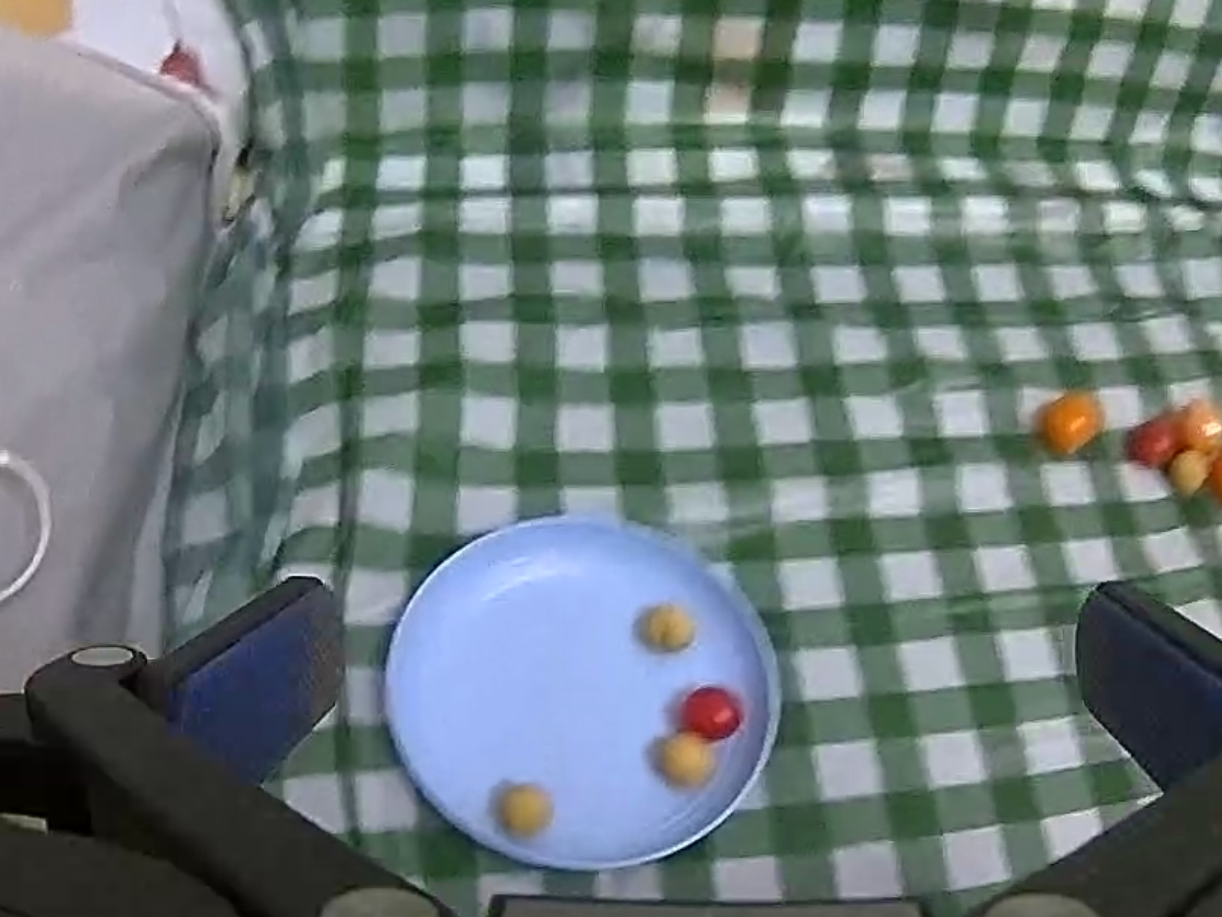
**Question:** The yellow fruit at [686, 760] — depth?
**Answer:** ~52.7 cm

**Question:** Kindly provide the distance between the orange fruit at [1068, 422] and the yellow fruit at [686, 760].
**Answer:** ~33.4 cm

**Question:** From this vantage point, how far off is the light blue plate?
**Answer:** ~56.5 cm

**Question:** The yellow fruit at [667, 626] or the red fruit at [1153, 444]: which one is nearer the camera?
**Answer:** the yellow fruit

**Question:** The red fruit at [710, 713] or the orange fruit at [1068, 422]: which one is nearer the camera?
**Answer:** the red fruit

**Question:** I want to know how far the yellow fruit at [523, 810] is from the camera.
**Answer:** ~49.7 cm

